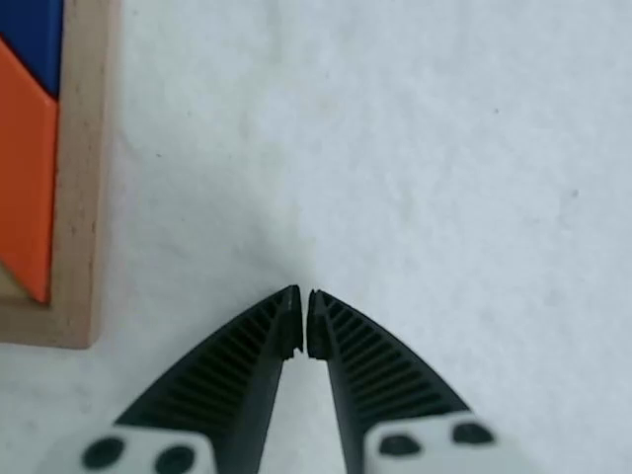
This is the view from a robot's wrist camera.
Input: Please compute the straight-line distance between the point at (165, 284) and the point at (162, 248). Use inches. Reply in plain English.
Output: Roughly 0.4 inches.
Input: What depth does the camera see the point at (426, 218) at? Use inches. Reply in plain English.
Output: Roughly 5.1 inches.
Input: Guess how far the point at (162, 248) is from the lens. Use inches. Reply in plain English.
Output: It's 4.9 inches away.
Input: Which one's nearer, the point at (358, 430) or the point at (165, 284)? Reply in plain English.
Output: The point at (358, 430), it seems.
Input: For my depth test, please say which of the point at (240, 86) and the point at (135, 448) is the farther object. Reply in plain English.
Output: The farther one is the point at (240, 86).
Input: How far into the scene is the point at (49, 434), counting from the camera? Use inches. Reply in plain English.
Output: About 5.0 inches from the camera.
Input: Measure the straight-line distance from the point at (135, 448) to the point at (358, 430). Use inches. Reply in plain English.
Output: It's about 1.5 inches.
Input: The point at (240, 86) is how far from the point at (426, 218)? Use inches. Reply in plain English.
Output: Looks like 2.5 inches.
